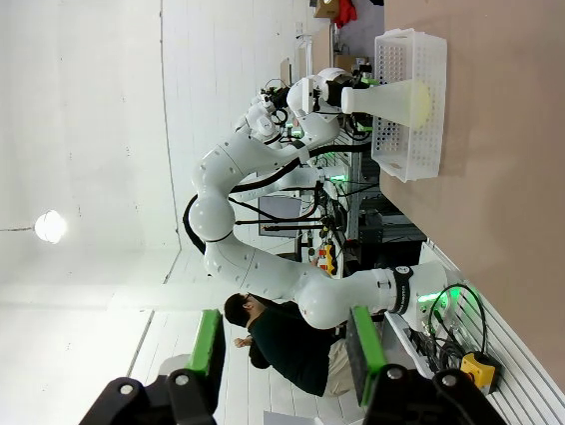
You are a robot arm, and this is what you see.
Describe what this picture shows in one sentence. In a sideways view of a workshop, a white robot arm holds a pale, tapered object by a white plastic basket on a brown table, with a dark-haired person in the background.
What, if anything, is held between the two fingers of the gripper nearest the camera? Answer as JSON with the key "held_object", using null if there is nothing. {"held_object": null}
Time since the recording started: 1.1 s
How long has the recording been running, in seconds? It has been running for 1.1 seconds.
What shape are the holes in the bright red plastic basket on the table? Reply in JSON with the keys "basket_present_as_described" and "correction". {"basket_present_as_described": false, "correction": "The plastic basket on the table is white, not bright red."}
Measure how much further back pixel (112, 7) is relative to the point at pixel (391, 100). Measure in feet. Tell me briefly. That's about 9.6 ft.
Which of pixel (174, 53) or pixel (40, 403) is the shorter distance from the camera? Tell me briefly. Pretty sure it's pixel (40, 403).
